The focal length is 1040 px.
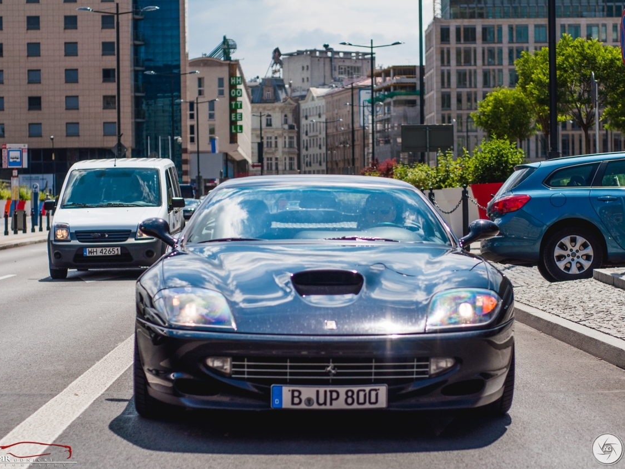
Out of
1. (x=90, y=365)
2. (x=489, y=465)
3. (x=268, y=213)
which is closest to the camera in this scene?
(x=489, y=465)

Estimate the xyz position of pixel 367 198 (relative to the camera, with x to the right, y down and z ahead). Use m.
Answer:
(0.34, -0.23, 6.54)

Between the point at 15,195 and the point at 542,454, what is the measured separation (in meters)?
35.9

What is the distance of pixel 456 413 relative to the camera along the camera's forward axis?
5.68m

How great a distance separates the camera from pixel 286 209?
6.38 metres

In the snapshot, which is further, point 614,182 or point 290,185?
point 614,182

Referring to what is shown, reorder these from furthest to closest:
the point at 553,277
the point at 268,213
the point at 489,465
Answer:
1. the point at 553,277
2. the point at 268,213
3. the point at 489,465

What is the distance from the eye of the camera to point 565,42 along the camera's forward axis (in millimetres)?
69381

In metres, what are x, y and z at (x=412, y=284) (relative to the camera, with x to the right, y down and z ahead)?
(0.50, 0.25, 5.16)

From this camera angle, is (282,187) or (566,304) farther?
(566,304)

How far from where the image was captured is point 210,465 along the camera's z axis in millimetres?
4593

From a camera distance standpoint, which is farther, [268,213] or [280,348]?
[268,213]

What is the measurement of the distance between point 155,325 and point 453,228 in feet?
72.8

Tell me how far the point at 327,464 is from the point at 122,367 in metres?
3.03

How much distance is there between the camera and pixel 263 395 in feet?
16.0

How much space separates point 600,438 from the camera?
16.8 feet

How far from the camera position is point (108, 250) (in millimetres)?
16258

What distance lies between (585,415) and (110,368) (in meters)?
3.30

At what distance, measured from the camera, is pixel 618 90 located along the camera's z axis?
6798cm

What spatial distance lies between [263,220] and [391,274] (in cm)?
127

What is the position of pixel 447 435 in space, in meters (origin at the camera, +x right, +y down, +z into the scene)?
(0.67, 1.00, 5.19)

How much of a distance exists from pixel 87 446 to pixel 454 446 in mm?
1746

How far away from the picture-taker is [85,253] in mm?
16245
